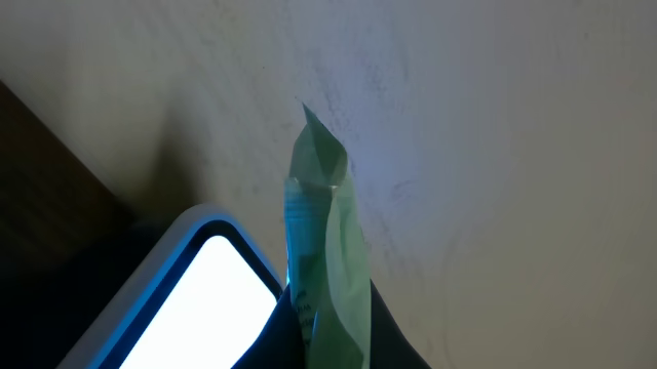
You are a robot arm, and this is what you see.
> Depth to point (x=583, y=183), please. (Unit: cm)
Approximately 20.1 centimetres.
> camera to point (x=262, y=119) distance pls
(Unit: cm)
Its depth is about 17.5 centimetres.
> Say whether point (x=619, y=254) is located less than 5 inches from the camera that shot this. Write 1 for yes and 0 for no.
0
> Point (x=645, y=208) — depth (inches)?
The camera is 8.4 inches from point (x=645, y=208).
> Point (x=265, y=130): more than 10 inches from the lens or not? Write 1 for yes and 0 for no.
0
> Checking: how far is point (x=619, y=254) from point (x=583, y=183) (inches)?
It's about 3.3 inches.
